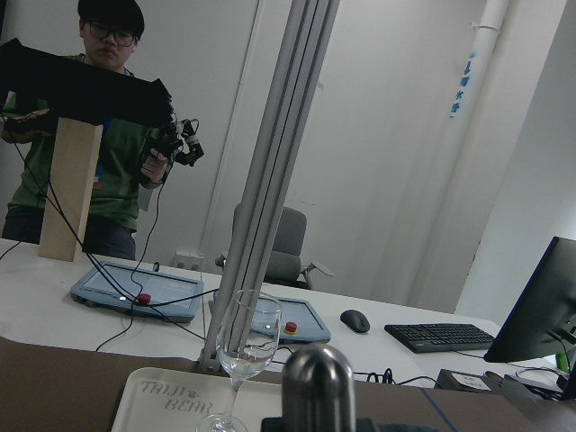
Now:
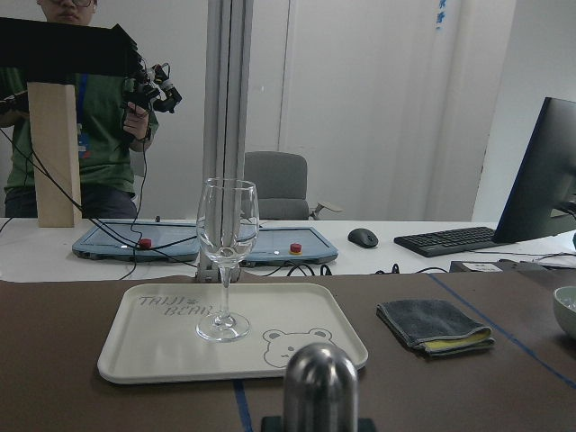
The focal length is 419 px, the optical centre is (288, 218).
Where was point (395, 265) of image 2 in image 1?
[388, 370]
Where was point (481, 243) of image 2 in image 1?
[468, 344]
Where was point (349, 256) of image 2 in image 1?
[340, 340]
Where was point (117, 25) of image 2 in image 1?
[158, 79]
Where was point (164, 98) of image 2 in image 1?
[187, 151]
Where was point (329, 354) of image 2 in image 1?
out of view
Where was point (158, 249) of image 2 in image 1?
[156, 307]
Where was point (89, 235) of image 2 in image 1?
[88, 278]
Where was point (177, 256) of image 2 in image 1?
[173, 316]
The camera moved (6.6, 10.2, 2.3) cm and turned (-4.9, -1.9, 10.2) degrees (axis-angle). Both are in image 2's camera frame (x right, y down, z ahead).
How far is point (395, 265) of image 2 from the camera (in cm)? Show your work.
Match in image 1: (388, 370)
Lens distortion: small
Corrected for the turn = (388, 370) rotated by (4.9, 1.9, -10.2) degrees = (422, 311)
Disparity in y = 311 - 265 = 46 px
Pixels from centre = 311 - 218 = 93 px
Depth = (focal length * move down - pixels from centre * move ahead) / disparity = (419 * 10.2 - 93 * 2.3) / 46 = (4273.8 - 213.9) / 46 = 4059.9 / 46 = 88.3 cm
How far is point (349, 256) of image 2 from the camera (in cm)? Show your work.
Match in image 1: (340, 340)
Lens distortion: small
Corrected for the turn = (340, 340) rotated by (4.9, 1.9, -10.2) degrees = (370, 291)
Disparity in y = 291 - 256 = 35 px
Pixels from centre = 291 - 218 = 73 px
Depth = (focal length * move down - pixels from centre * move ahead) / disparity = (419 * 10.2 - 73 * 2.3) / 35 = (4273.8 - 167.9) / 35 = 4105.9 / 35 = 117.3 cm
